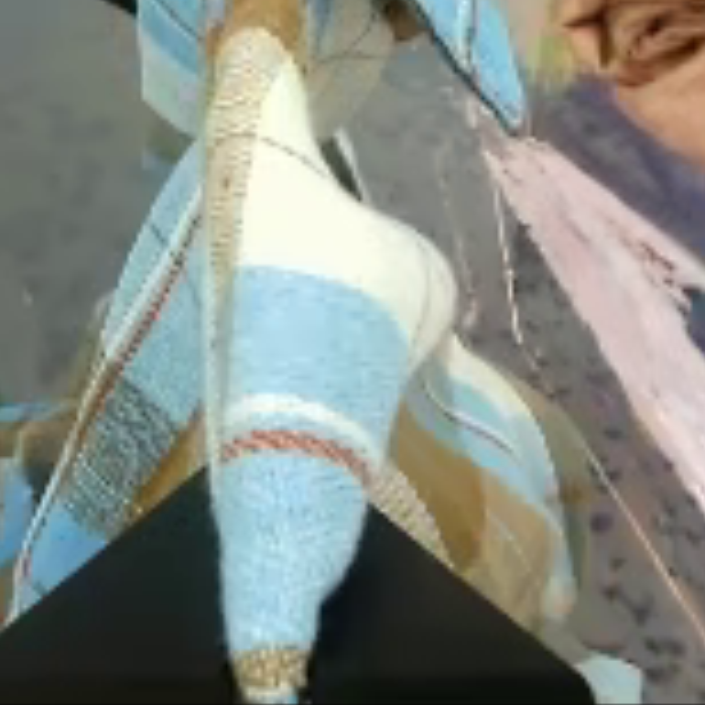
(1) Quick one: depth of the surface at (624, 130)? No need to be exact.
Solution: 0.66m
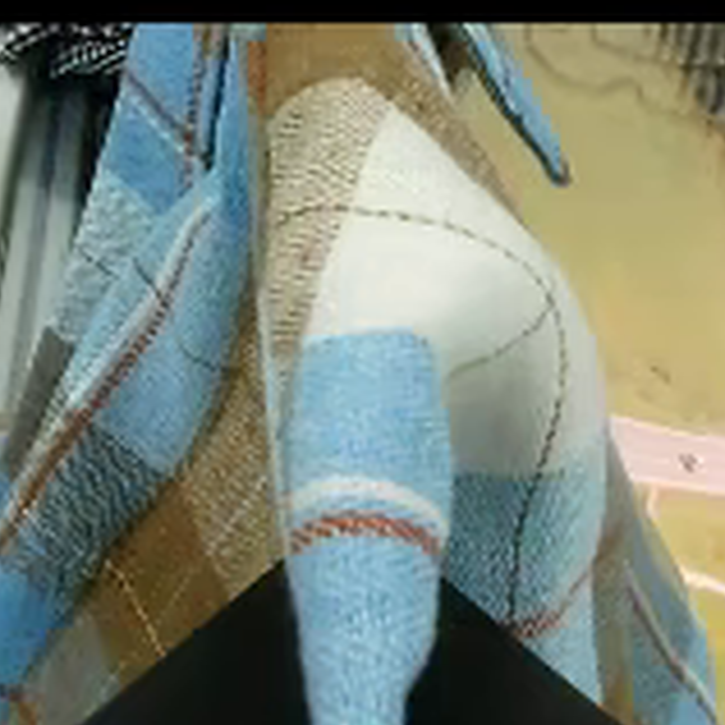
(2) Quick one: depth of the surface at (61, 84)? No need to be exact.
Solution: 0.77m
